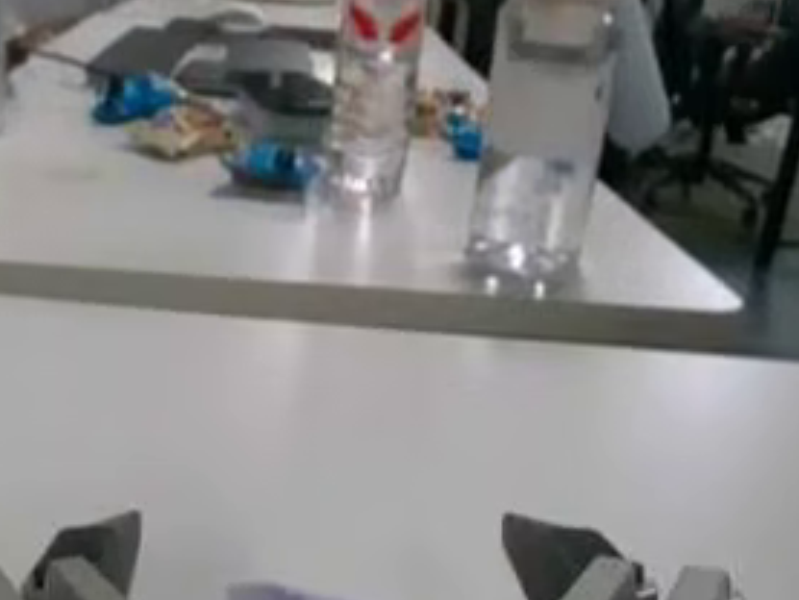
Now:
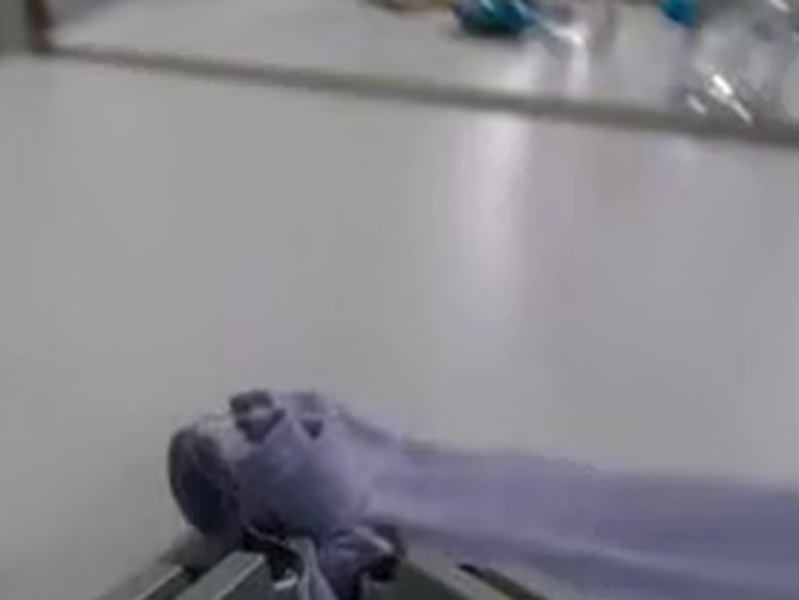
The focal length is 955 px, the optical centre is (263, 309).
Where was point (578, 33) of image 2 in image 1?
[362, 180]
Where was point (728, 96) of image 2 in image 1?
[525, 271]
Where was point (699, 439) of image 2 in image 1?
out of view
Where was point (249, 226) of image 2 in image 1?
out of view
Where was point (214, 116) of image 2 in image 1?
out of view
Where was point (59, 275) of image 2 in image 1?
out of view
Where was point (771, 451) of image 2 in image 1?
out of view
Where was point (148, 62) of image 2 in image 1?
out of view
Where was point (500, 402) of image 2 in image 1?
out of view
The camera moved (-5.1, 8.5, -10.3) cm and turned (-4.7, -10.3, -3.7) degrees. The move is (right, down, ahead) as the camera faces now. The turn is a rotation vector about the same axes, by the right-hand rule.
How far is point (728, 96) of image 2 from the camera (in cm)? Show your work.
Match in image 1: (525, 271)
Lens distortion: small
With the camera's turn undone = (525, 271) rotated by (4.7, 10.3, 3.7) degrees = (728, 211)
Disparity in y = 211 − 96 = 115 px
Pixels from centre = 211 − 309 = -98 px
Depth = (focal length × move down − pixels from centre × move ahead) / disparity = (955 × 8.5 − (-98) × (-10.3)) / 115 = (8117.5 − 1009.4) / 115 = 7108.1 / 115 = 61.8 cm
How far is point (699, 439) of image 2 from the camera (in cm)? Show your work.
Match in image 1: out of view, so can't triangulate
Depth by eye ≈ 28.7 cm
